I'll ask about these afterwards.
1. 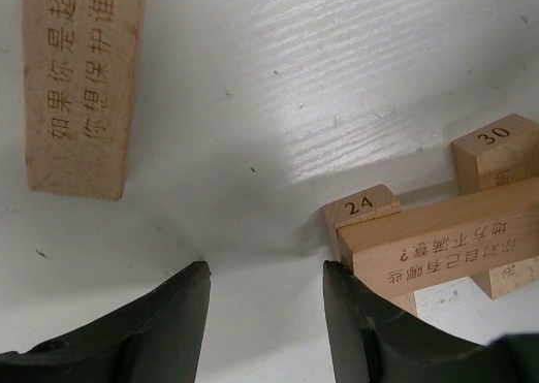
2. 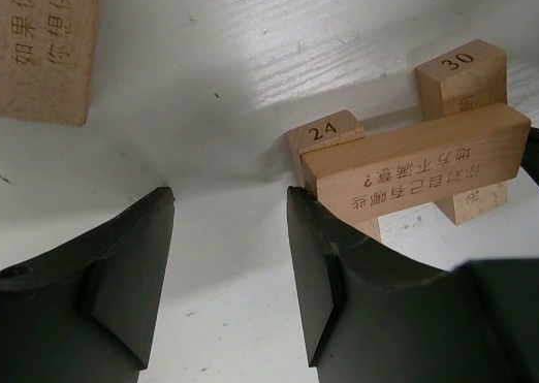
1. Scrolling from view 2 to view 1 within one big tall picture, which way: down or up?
up
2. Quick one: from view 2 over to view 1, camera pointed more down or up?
up
